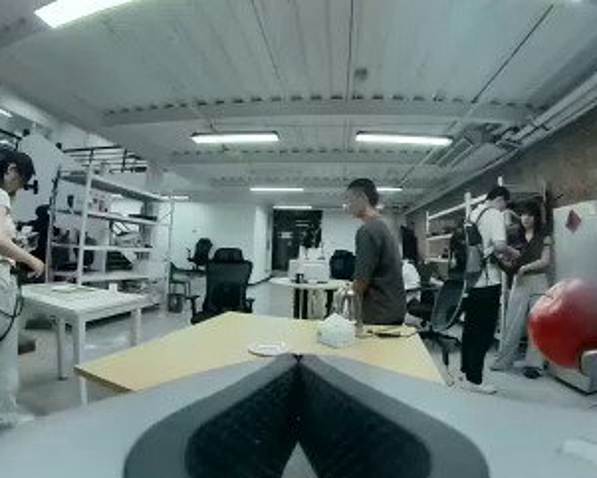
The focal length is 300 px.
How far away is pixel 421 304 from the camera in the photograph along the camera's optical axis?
12.080 feet

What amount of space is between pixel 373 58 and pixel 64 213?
3838 millimetres

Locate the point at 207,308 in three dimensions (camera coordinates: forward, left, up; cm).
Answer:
(299.9, 93.7, -72.6)

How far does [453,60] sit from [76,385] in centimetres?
419.8

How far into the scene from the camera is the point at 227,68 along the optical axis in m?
2.635

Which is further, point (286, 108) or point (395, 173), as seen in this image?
point (395, 173)

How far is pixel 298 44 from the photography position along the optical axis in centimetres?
228.3

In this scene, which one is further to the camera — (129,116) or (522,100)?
(129,116)

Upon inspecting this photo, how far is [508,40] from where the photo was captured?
1924 millimetres

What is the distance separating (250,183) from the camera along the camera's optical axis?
17.227 ft

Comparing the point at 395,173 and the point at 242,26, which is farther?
the point at 395,173

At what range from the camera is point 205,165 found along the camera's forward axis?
16.004ft

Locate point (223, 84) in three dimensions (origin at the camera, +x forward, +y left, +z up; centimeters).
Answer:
(293.9, 81.4, 167.2)

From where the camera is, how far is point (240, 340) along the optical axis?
115.9 centimetres

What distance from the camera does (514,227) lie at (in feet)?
9.939

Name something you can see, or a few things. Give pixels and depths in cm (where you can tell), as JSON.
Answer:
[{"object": "table", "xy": [229, 346], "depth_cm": 108.5}, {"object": "apple", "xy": [572, 320]}]

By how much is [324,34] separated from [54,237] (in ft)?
12.341

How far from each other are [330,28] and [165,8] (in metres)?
1.301
